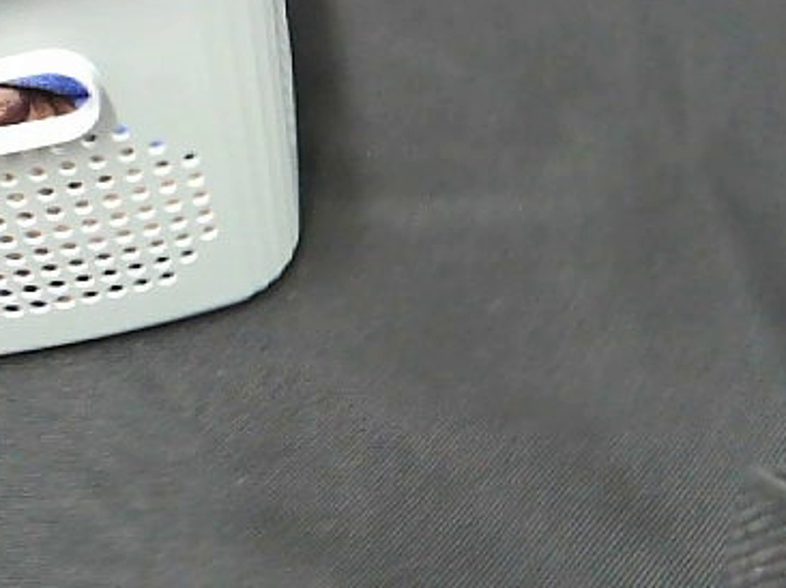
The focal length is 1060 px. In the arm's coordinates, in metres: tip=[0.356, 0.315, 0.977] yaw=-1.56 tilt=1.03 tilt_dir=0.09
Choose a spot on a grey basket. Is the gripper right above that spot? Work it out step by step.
Grey basket: pixel (56, 226)
Spot straight below the gripper: below the picture
Error right in the picture ≈ -0.110 m
Error up in the picture ≈ 0.196 m
Picture right, in the arm's axes = (cos(yaw), sin(yaw)) = (cos(-1.56), sin(-1.56)) = (0.011, -1.000)
Picture up, in the arm's axes = (-sin(yaw), cos(yaw)) = (1.000, 0.011)
Move = error right × picture right + error up × picture up = -0.110 × (0.011, -1.000) + 0.196 × (1.000, 0.011) = (0.195, 0.112) m
Target = tip + move = (0.356, 0.315) + (0.195, 0.112) = (0.551, 0.427) m
Distance to move = √(0.195² + 0.112²) = 0.225 m
Lined up (within 0.02 m)? 0.225 ≥ 0.02, so no
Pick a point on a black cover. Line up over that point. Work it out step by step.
Black cover: pixel (552, 226)
Spot straight below the gripper: below the picture
Error right in the picture ≈ 0.081 m
Error up in the picture ≈ 0.251 m
Picture right, in the arm's axes = (cos(yaw), sin(yaw)) = (cos(-1.56), sin(-1.56)) = (0.011, -1.000)
Picture up, in the arm's axes = (-sin(yaw), cos(yaw)) = (1.000, 0.011)
Move = error right × picture right + error up × picture up = 0.081 × (0.011, -1.000) + 0.251 × (1.000, 0.011) = (0.252, -0.078) m
Target = tip + move = (0.356, 0.315) + (0.252, -0.078) = (0.608, 0.237) m
Distance to move = √(0.252² + (-0.078)²) = 0.264 m
Already lined up (within 0.02 m)? 0.264 ≥ 0.02, so no
